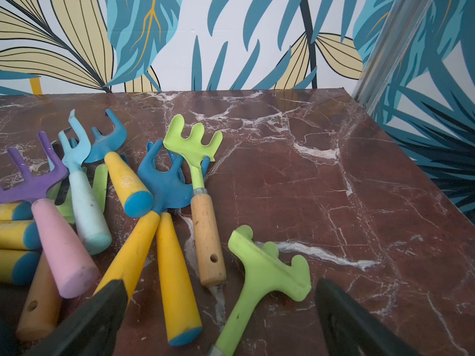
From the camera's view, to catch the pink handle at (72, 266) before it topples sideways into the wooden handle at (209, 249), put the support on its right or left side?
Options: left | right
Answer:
right
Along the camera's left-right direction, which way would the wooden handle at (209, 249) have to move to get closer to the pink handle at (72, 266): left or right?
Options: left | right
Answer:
left
